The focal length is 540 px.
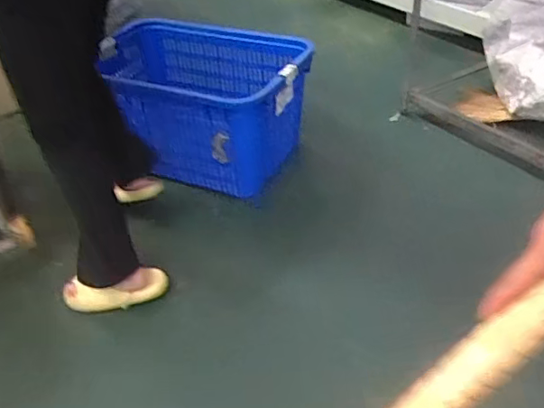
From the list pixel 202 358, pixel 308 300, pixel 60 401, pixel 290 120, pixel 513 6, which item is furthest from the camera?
pixel 513 6

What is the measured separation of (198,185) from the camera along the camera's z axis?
1617 mm

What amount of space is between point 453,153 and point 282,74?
65.8 centimetres

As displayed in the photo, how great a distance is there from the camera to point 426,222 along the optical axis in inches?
64.67

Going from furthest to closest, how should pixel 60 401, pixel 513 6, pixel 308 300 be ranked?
1. pixel 513 6
2. pixel 308 300
3. pixel 60 401

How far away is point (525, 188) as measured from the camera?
65.86 inches

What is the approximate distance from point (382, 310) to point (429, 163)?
0.543 metres

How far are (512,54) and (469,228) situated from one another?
0.635 m

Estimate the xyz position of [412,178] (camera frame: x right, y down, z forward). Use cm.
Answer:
(44.9, -8.2, 170.6)

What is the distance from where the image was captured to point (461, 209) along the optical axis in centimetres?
166.5

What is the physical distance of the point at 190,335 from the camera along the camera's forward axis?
1276 millimetres

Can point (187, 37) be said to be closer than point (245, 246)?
No

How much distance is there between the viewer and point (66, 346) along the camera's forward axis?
1234 mm

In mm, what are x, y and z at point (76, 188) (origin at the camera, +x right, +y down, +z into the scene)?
(-496, -40, 1355)

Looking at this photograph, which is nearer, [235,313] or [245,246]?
[235,313]

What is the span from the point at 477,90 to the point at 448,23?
38.6 cm

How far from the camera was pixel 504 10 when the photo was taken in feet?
6.016

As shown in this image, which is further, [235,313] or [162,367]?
[235,313]

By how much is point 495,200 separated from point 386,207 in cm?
34.2

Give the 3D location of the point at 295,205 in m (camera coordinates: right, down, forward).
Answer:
(0.071, 0.004, 1.610)

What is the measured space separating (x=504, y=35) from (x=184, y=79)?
1103mm

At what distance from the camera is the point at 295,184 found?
162.6cm

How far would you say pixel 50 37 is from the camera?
1.174m
